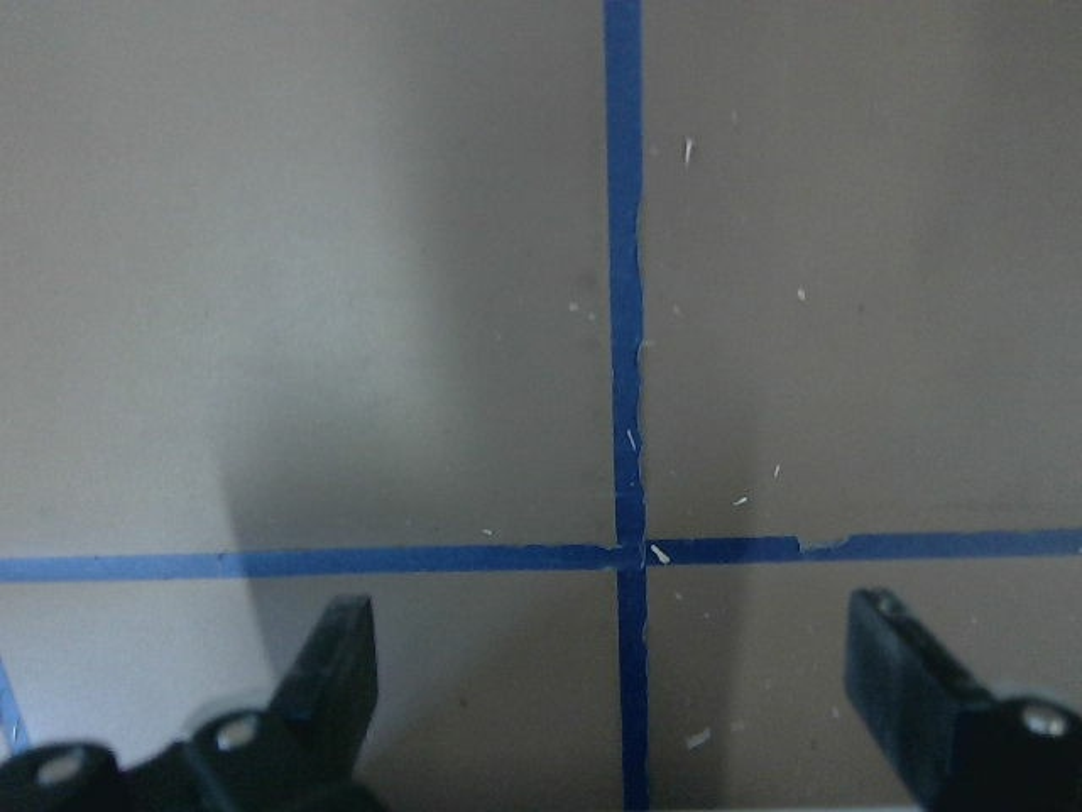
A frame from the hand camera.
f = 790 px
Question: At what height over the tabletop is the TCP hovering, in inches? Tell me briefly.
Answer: The fingertips are 3.7 in off the tabletop.

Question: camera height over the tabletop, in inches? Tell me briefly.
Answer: The camera is 9.1 in above the tabletop.

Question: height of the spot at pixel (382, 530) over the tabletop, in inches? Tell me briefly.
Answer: Measured up from the tabletop, the spot at pixel (382, 530) is at 0.0 in.

